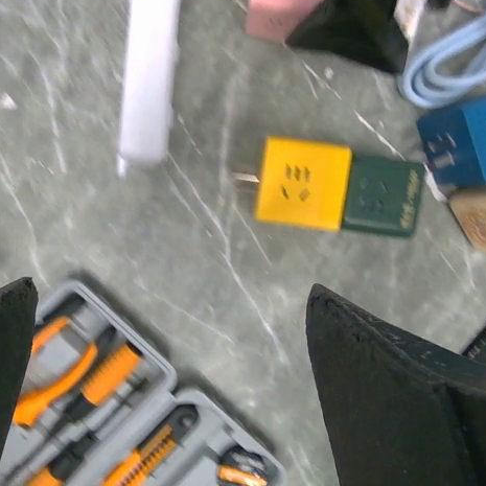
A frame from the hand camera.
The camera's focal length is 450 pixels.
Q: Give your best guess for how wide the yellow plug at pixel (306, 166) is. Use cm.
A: Close to 6.1 cm.
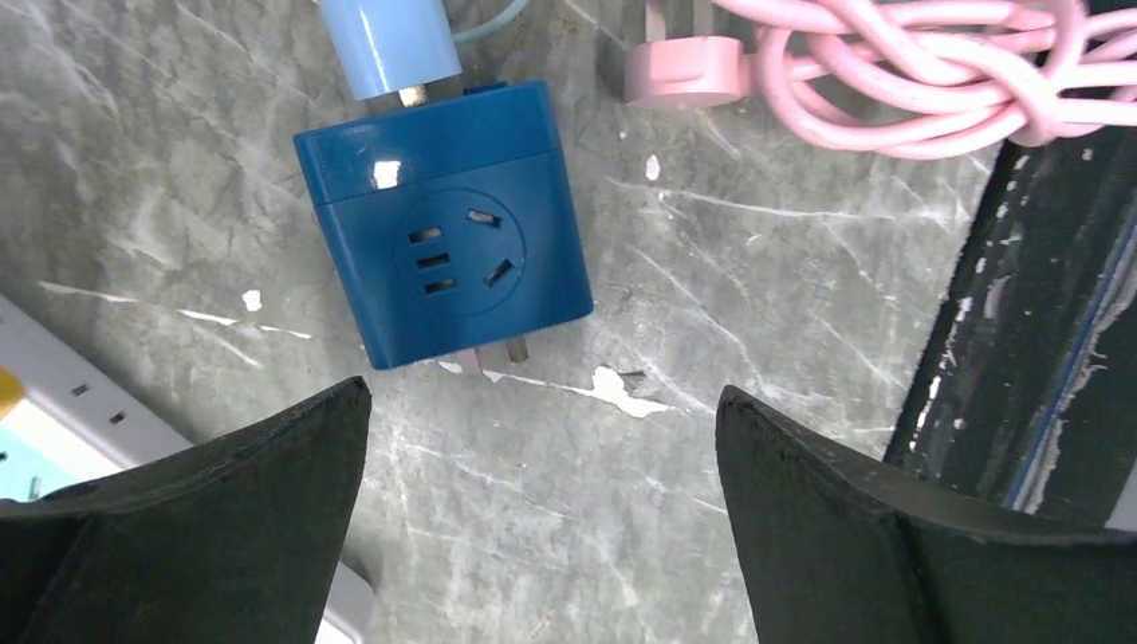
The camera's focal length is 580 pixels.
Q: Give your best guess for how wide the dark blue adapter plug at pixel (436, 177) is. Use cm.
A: Close to 5.9 cm.
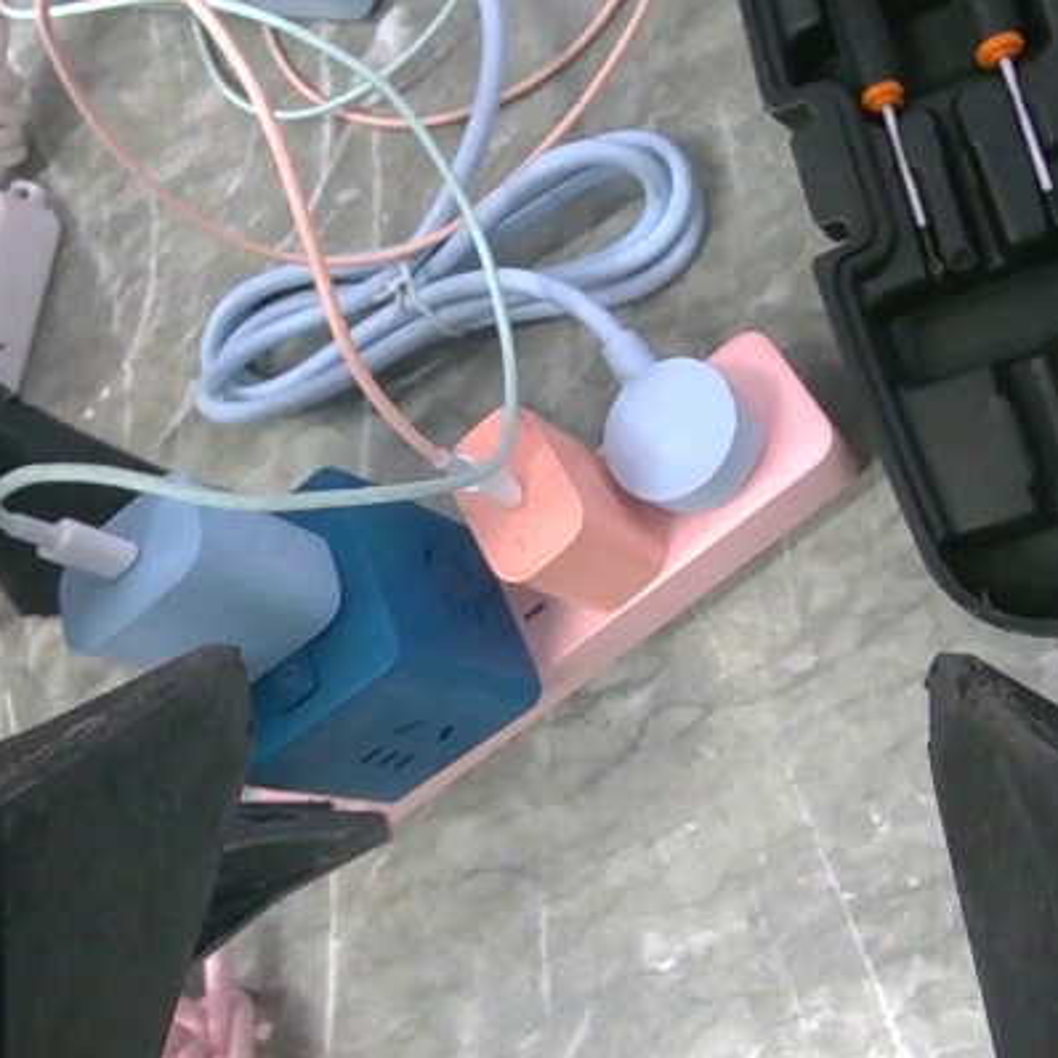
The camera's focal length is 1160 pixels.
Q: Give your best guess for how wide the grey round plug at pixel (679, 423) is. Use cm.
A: Close to 3.8 cm.
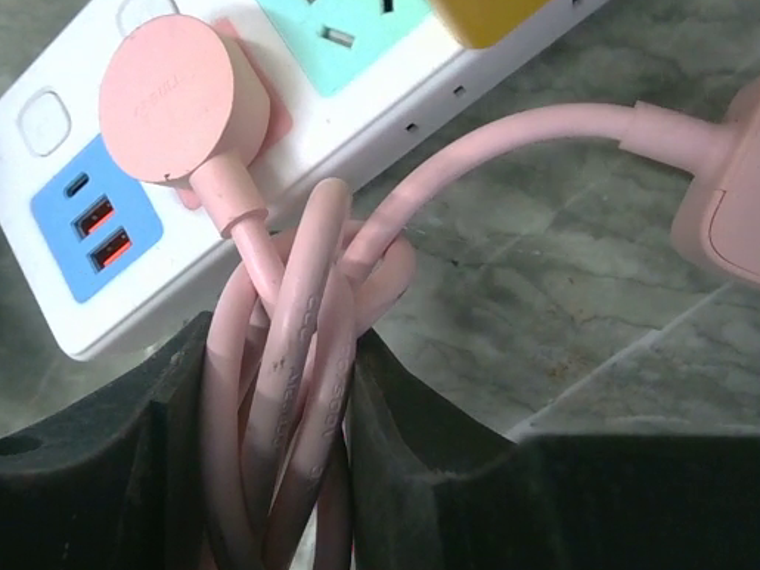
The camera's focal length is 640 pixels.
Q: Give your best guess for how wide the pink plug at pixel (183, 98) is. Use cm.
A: Close to 3.7 cm.
